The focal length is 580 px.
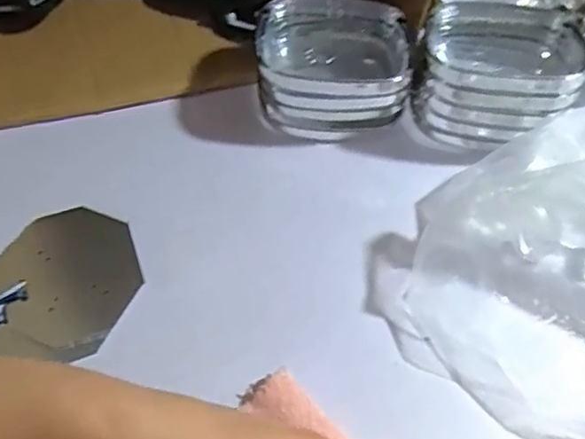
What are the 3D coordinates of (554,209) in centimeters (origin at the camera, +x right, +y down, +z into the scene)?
(18.3, -0.7, 38.9)

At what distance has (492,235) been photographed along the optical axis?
39.9 cm

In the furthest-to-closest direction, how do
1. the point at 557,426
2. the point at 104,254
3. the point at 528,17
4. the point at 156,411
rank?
the point at 528,17 > the point at 104,254 > the point at 557,426 > the point at 156,411

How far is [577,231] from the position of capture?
1.269 ft

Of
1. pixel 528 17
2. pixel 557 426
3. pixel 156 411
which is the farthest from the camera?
pixel 528 17

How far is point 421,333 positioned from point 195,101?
267 millimetres

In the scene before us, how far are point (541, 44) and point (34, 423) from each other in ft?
1.36

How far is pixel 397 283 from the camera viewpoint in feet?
1.27

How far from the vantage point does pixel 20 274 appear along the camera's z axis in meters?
0.39

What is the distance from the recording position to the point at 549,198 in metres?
0.39

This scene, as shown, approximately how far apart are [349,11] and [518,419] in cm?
33.0

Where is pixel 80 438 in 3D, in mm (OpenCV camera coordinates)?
(-84, 88, 243)

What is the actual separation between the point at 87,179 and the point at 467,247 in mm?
328

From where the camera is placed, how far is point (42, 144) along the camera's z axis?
488 millimetres

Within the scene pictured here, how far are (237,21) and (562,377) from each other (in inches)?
15.53

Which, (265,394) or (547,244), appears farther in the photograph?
(547,244)

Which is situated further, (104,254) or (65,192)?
(65,192)

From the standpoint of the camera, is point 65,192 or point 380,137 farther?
point 65,192

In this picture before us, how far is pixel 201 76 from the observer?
497mm

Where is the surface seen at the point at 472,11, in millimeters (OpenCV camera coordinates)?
(145, -168, 456)

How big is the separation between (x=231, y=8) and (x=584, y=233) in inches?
13.86

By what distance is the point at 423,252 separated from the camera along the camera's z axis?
39.2 centimetres

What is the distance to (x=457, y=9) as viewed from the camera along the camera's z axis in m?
0.46
